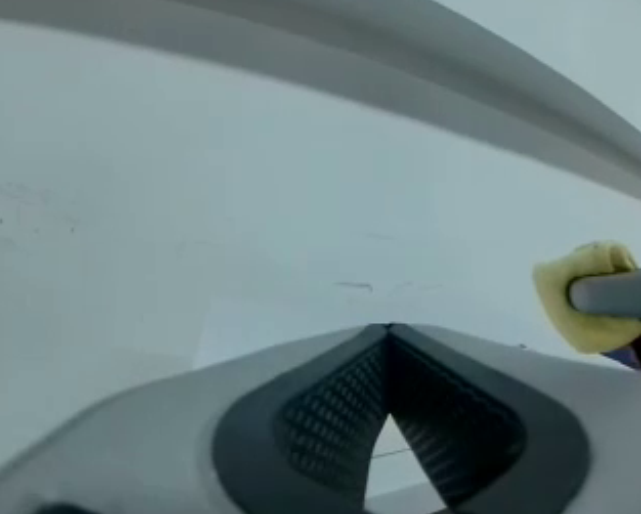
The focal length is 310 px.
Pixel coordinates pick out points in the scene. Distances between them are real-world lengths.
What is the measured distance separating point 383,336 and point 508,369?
0.141ft

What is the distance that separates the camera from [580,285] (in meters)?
0.17

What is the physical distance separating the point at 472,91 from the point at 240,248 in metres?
0.61

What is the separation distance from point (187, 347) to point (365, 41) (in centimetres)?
66.2

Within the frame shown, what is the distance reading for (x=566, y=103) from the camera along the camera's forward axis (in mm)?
590

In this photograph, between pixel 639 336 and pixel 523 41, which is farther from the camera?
pixel 523 41

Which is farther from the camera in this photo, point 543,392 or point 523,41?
point 523,41

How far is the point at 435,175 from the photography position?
23.79 inches

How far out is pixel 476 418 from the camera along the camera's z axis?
0.07 metres

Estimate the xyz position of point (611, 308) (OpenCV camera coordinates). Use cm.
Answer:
(18.2, 4.5, 15.1)

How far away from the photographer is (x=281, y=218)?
1.779 ft

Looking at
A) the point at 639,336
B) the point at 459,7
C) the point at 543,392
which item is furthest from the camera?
the point at 459,7

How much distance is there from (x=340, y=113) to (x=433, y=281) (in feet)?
1.32

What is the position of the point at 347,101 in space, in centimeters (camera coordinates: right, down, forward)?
(4.4, -29.0, 52.8)

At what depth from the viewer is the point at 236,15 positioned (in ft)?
1.46

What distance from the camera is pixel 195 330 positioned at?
54.2 cm

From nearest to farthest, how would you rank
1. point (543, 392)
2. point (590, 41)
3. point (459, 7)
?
point (543, 392)
point (459, 7)
point (590, 41)

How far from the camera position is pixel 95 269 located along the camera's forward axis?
1.579 feet

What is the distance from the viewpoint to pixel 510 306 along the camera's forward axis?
2.409 feet

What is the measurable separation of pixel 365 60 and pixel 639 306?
1.919 ft

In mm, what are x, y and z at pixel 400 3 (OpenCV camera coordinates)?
(124, -429, 398)

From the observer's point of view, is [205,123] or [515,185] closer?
[205,123]

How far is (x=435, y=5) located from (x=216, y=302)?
0.63 meters
